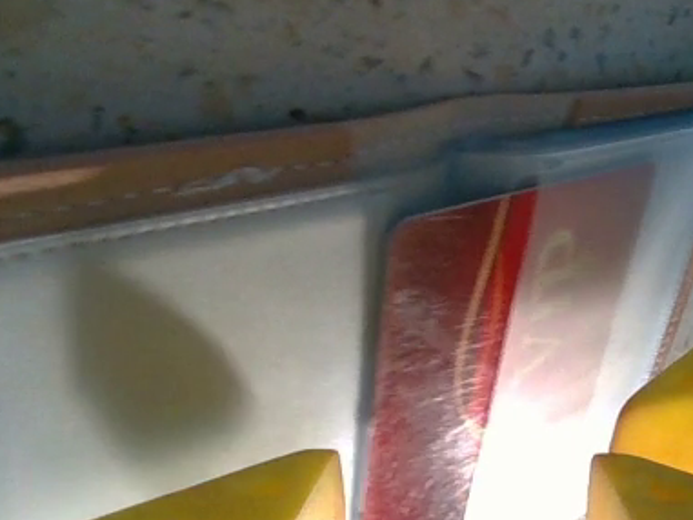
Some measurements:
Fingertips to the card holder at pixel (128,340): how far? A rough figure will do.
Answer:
Looks like 5 centimeters.
